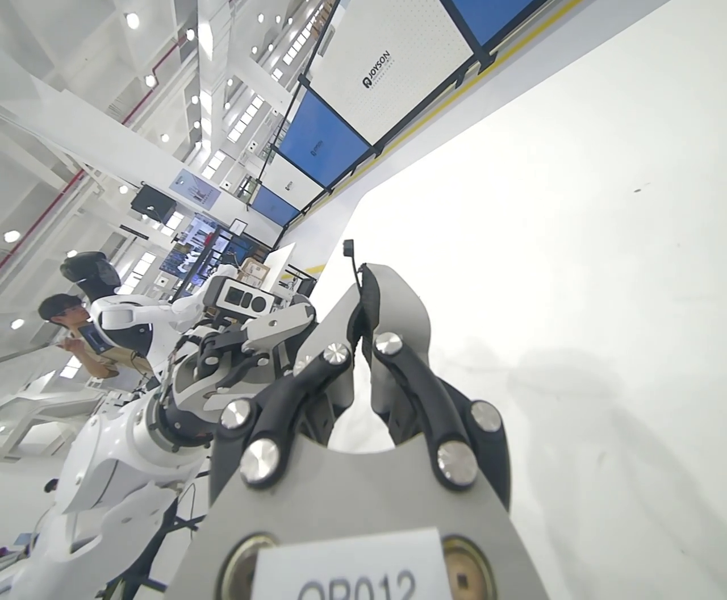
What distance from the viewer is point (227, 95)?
514.2 centimetres

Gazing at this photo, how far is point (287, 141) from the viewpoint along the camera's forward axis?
3310 mm

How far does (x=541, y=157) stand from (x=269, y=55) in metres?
6.75

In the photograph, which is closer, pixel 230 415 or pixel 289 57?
pixel 230 415

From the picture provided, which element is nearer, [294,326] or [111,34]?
[294,326]

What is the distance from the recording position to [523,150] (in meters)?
0.29

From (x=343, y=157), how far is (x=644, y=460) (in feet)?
11.67

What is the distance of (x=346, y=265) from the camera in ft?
1.77

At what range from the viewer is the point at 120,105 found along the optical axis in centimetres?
456.3

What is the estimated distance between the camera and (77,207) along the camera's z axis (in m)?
4.55

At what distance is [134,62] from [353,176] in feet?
14.83

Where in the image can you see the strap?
(349, 248)

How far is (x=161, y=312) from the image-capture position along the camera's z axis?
1.37 metres

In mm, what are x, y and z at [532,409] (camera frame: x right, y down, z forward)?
(110, 82, 169)

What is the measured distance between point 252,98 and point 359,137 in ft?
12.90

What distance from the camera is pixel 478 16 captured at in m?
1.68

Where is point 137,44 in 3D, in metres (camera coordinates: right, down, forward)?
(-3.775, -3.942, 4.109)

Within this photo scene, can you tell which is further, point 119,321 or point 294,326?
point 119,321
